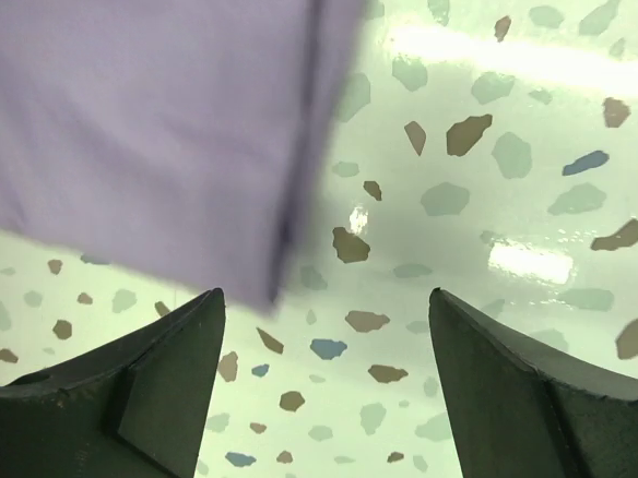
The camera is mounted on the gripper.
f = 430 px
> Report the depth value at the spot at column 603, row 263. A rough figure will do.
17 cm
> What's the distance to the spot at column 73, row 237 from the camera position? A rough figure will do.
23 cm
> Work out how much farther the spot at column 303, row 423 lies from the camera than the spot at column 544, row 413 does. A rough figure will do.
17 cm
> What is the distance between the camera and the spot at column 251, row 242? A rough figure will do.
21 cm
> If you measured from the camera, would the spot at column 33, row 18 or the spot at column 264, row 453 be closer?
the spot at column 33, row 18
